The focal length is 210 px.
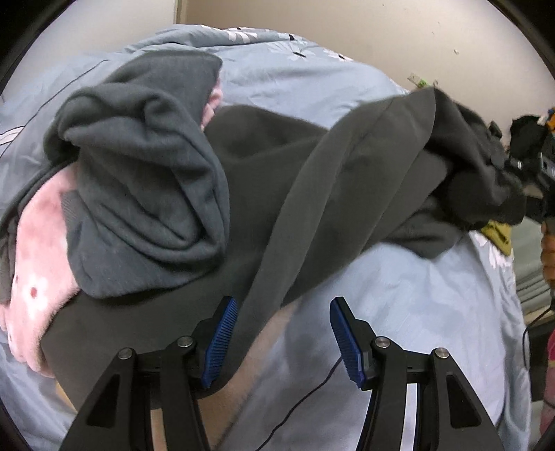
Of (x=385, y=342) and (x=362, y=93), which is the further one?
(x=362, y=93)

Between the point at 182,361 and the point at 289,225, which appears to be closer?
the point at 182,361

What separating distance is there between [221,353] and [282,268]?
51 mm

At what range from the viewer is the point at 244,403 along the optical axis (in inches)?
5.11

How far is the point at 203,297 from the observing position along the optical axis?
0.407 ft

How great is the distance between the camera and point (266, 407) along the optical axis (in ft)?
0.42

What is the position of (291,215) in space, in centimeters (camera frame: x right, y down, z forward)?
(0.6, -1.3, 11.0)

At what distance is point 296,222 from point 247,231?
38 millimetres

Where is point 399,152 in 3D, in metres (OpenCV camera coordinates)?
(0.082, -0.061, 0.120)

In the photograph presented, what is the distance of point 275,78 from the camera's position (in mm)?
290

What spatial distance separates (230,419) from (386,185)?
208 millimetres

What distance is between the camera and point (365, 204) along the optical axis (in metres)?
0.12

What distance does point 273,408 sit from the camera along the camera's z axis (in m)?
0.13

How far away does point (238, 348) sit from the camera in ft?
0.35

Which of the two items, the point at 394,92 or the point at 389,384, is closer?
the point at 389,384

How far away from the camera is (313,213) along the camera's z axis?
110 mm
